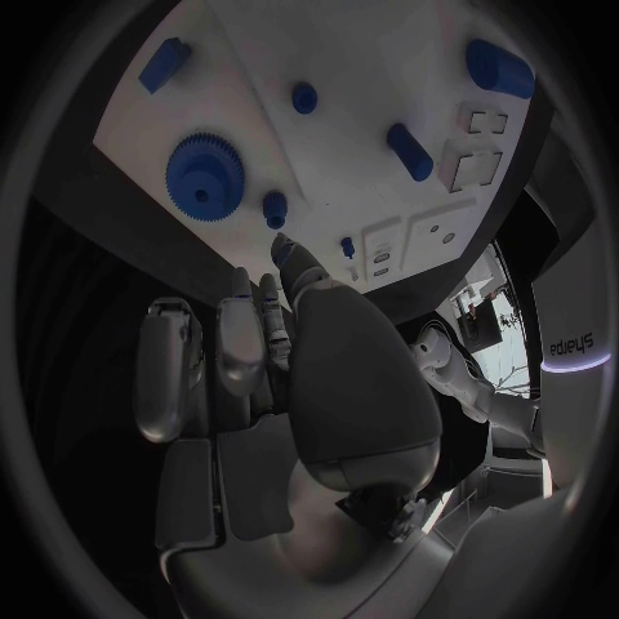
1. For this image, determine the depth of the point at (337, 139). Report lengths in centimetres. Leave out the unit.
9.6
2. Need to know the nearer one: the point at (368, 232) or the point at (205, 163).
point at (205, 163)
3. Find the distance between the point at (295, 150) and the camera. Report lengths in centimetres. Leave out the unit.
9.9
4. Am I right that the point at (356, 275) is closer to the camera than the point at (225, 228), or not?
Nope.
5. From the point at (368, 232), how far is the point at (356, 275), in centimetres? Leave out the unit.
7.0
